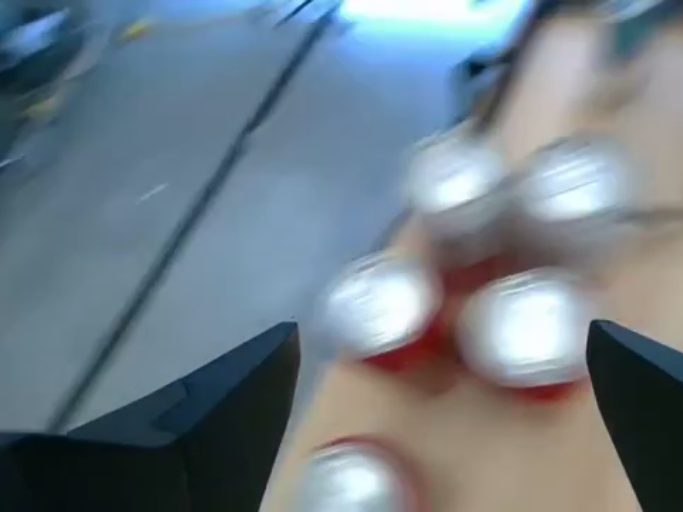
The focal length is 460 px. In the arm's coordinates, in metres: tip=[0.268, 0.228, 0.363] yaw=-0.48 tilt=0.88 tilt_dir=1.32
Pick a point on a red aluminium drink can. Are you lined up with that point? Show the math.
Red aluminium drink can: pixel (383, 293)
Where the gripper would land, going straight down: (509, 467)
Error right in the image ~ -0.041 m
Error up in the image ~ 0.060 m
Image right, in the arm's axes = (cos(yaw), sin(yaw)) = (cos(-0.48), sin(-0.48)) = (0.887, -0.462)
Image up, in the arm's axes = (-sin(yaw), cos(yaw)) = (0.462, 0.887)
Move = error right * image right + error up * image up = -0.041 * (0.887, -0.462) + 0.060 * (0.462, 0.887) = (-0.009, 0.072) m
Target = tip + move = (0.268, 0.228) + (-0.009, 0.072) = (0.259, 0.300) m
Distance to move = sqrt((-0.009)**2 + 0.072**2) = 0.073 m
Lined up (within 0.02 m)? 0.073 >= 0.02, so no
